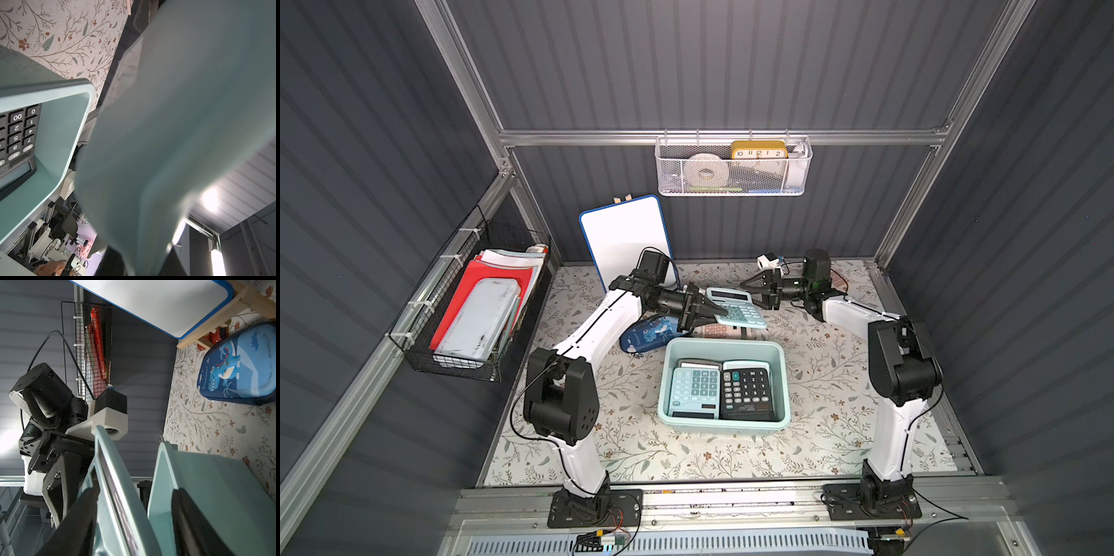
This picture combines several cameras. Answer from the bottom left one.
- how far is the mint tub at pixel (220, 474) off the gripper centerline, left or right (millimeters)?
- 126 mm right
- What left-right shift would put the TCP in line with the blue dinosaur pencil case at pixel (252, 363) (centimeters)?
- 16.5 cm right
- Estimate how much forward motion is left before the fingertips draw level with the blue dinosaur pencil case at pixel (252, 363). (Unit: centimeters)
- Approx. 18.6 cm
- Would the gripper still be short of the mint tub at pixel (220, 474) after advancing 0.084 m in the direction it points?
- Yes
